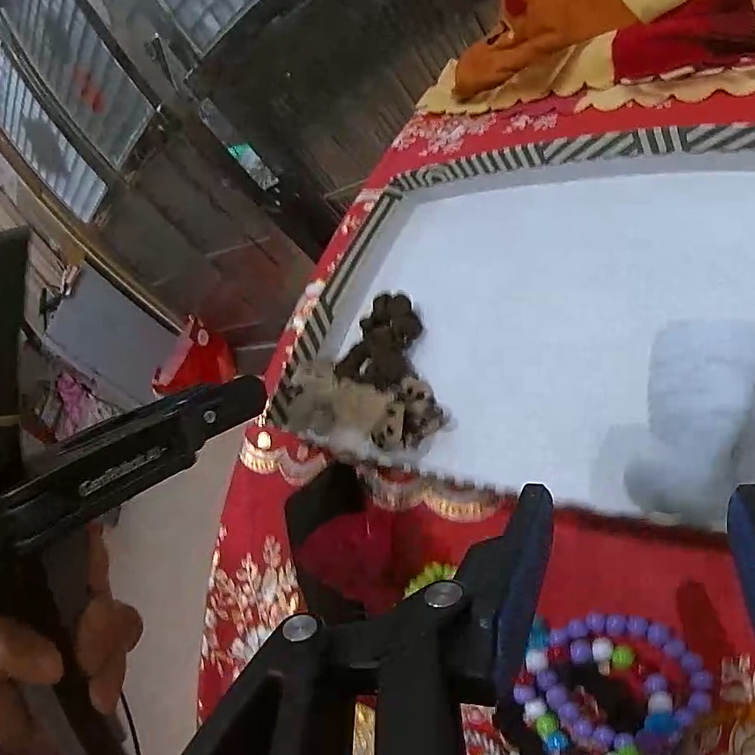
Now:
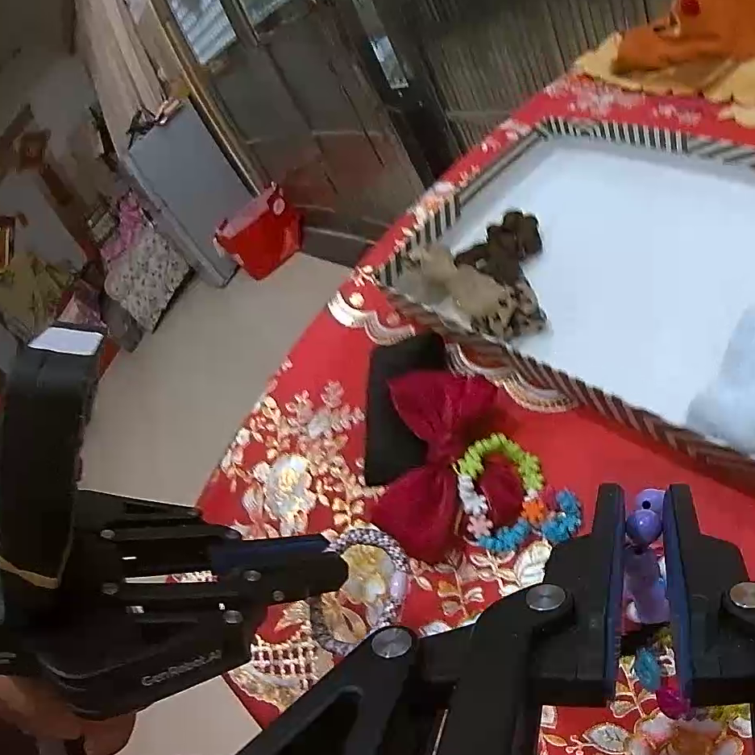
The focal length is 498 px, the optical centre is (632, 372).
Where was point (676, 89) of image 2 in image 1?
[525, 96]
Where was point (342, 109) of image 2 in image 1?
[227, 225]
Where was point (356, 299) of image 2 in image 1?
[263, 440]
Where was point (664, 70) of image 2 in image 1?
[507, 81]
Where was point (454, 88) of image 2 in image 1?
[324, 169]
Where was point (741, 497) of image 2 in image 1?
[720, 558]
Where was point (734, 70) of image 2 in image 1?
[579, 55]
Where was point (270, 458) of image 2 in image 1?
[241, 634]
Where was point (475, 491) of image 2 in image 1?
hidden
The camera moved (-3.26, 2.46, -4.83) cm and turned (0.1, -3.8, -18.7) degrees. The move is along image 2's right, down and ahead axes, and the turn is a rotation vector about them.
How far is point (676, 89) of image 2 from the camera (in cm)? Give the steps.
Same point in image 1: (525, 96)
Lens distortion: too large to triangulate
Depth by eye ≈ 47.8 cm
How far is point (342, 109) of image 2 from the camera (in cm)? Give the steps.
Same point in image 1: (227, 225)
Lens distortion: too large to triangulate
Depth by eye ≈ 115.1 cm
